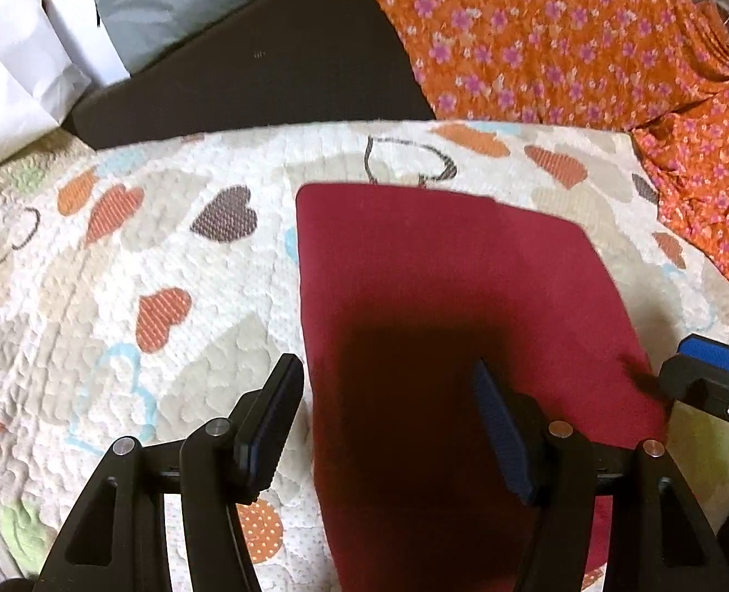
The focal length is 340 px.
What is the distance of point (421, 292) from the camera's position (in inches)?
6.58

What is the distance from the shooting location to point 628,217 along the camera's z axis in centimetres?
31.7

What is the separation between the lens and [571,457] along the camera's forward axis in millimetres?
61

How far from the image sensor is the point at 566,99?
424 millimetres

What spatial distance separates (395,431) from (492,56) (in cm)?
50.1

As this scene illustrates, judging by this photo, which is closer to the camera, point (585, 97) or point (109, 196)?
point (109, 196)

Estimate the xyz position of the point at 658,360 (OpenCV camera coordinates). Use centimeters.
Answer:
(24.9, 5.9, 20.7)

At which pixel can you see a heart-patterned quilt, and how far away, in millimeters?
(116, 307), 246 millimeters

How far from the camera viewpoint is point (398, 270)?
0.579 ft

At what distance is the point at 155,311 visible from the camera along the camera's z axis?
24.6cm

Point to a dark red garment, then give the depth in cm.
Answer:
(447,318), 15.9 cm

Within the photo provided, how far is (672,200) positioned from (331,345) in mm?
543

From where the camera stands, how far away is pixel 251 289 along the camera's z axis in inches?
10.05

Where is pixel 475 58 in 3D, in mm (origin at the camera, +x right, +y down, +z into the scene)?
(155, -343, 386)

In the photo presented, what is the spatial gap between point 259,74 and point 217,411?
1.433 ft

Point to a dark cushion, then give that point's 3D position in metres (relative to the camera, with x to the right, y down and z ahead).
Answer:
(259, 75), at (-0.155, -0.309, 0.395)

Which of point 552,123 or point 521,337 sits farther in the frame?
point 552,123

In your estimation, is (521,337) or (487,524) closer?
(487,524)

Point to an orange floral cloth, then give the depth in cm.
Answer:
(612, 59), 34.5 cm

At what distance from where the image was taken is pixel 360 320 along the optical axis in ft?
0.528

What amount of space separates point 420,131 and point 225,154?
25.1 centimetres
